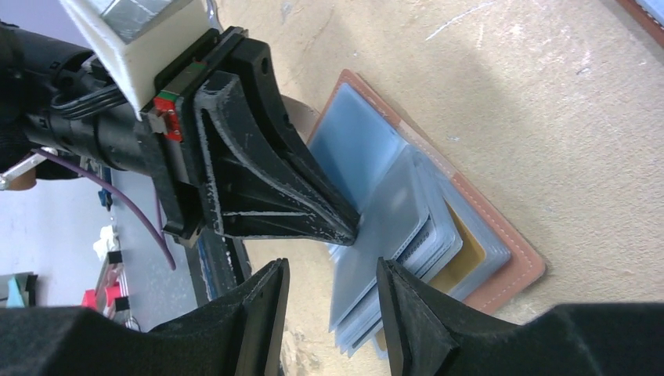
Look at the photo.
Straight-line distance, gripper fingertips to the light grey VIP card at (395,215)? Measure in centimeters. Roughly 3.7 centimetres
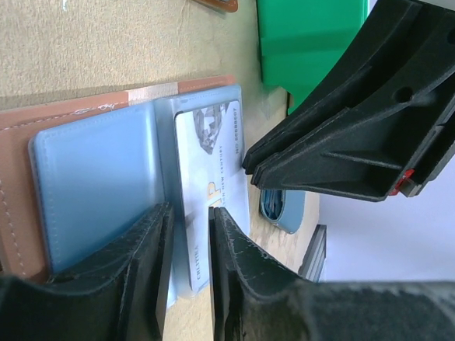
Straight-line distance, gripper fingertips to the white VIP card at (208,127)? Measure in centimeters. Roughly 4.0 centimetres
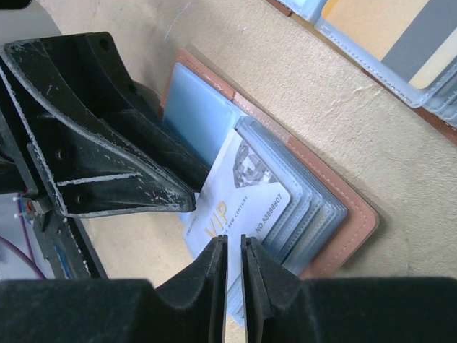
Straight-line distance, gripper fingertips to the white VIP card at (245,198)? Measure in centimeters. Roughly 1.8 centimetres
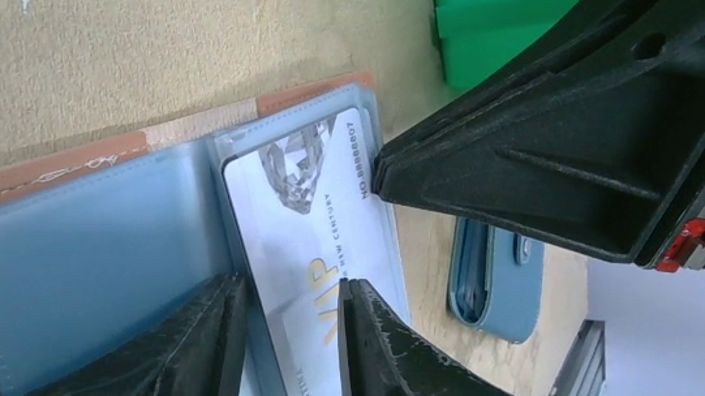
Straight-line distance, gripper fingertips to the white VIP card at (313,220)? Measure in centimeters. Roughly 1.9 centimetres
